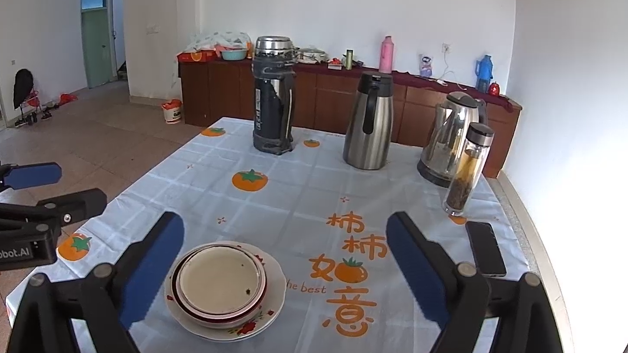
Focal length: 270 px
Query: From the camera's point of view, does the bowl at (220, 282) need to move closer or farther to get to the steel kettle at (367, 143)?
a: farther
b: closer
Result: a
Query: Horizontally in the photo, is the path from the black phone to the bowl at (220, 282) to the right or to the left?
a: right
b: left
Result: b
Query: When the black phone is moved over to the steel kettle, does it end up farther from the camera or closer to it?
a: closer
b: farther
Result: b
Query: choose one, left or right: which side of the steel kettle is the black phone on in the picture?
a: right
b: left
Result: a
